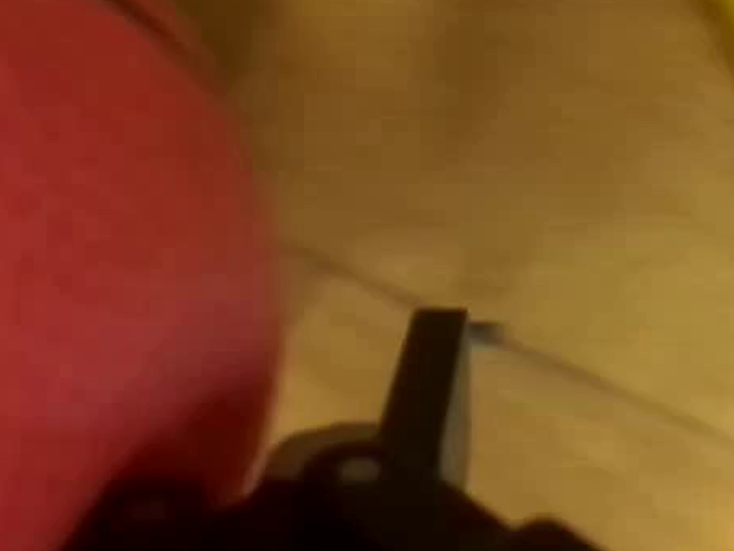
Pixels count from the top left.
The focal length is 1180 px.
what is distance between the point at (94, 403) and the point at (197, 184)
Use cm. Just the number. 2.3
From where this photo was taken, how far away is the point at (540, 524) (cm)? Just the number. 9.9
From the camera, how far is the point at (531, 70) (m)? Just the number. 0.171
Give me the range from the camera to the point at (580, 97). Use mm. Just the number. 173
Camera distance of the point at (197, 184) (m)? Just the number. 0.113
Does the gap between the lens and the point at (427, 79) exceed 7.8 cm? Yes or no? Yes.
